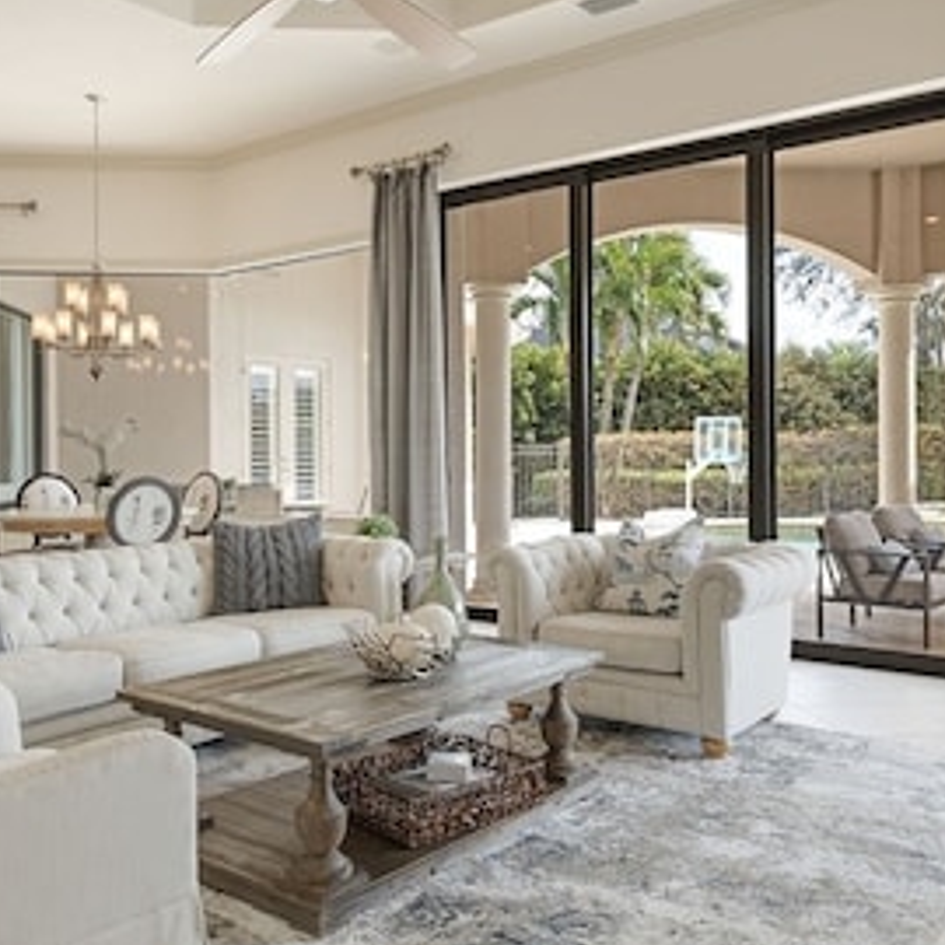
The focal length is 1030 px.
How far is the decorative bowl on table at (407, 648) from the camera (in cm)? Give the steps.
Endpoints: (358, 660), (451, 645)
True span ≈ 28.9 cm
Apparent span = √((451 - 358)² + (660 - 645)²) = 94 px
Depth = focal length · true span / apparent span = 1030 · 28.9 / 94 = 316.7 cm
